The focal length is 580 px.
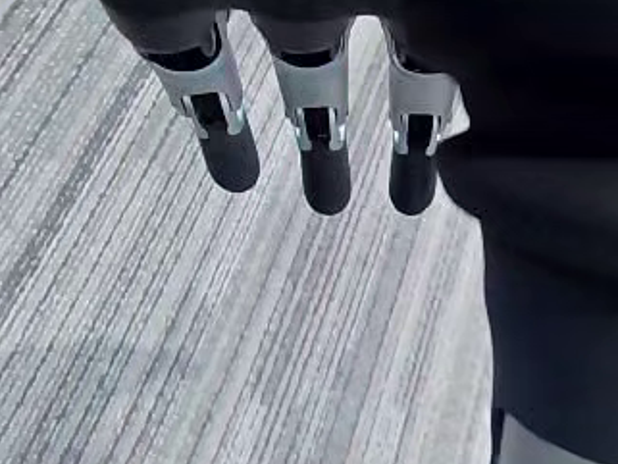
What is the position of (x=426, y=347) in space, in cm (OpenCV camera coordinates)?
(10.1, 10.1, 49.2)

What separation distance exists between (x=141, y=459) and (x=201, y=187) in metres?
0.191

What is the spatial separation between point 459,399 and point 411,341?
0.233 feet

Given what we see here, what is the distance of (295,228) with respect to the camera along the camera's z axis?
0.474 meters

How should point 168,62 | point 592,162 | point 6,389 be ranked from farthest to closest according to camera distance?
point 6,389 > point 168,62 > point 592,162

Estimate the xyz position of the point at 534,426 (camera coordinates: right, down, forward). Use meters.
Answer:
(0.024, 0.021, 0.059)

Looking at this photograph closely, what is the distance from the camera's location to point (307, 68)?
0.154 m

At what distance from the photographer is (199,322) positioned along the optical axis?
1.410 feet

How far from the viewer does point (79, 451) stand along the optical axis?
0.384 metres

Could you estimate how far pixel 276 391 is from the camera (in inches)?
17.15

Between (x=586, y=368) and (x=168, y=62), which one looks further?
(x=168, y=62)

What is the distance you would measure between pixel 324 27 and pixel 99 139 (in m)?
0.342

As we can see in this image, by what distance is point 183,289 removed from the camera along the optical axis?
1.417 ft

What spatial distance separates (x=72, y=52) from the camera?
44.7cm

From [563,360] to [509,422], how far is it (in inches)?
0.57

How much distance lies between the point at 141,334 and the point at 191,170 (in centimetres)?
12.3

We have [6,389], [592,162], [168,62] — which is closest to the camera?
[592,162]

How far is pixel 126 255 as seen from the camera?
0.425m

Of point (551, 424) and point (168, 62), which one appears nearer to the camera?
point (551, 424)

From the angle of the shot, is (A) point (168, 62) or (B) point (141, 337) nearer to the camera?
(A) point (168, 62)

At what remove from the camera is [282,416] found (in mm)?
432

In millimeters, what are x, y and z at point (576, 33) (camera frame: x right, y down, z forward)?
(22, -16, 46)

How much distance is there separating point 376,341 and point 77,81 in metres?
0.279
